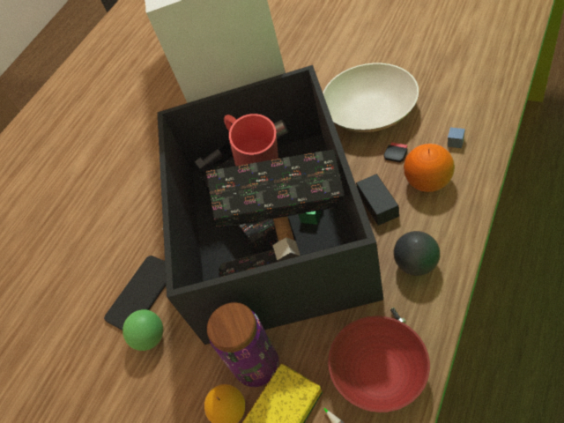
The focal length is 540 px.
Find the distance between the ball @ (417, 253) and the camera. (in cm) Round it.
83

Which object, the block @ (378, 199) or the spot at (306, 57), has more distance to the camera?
spot at (306, 57)

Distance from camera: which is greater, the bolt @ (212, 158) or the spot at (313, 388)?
bolt @ (212, 158)

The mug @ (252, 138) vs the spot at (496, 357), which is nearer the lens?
mug @ (252, 138)

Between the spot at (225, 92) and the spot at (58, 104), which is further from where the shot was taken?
spot at (58, 104)

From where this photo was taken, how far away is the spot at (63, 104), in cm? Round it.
137

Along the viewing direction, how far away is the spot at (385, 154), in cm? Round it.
103

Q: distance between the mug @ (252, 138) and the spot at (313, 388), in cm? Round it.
45

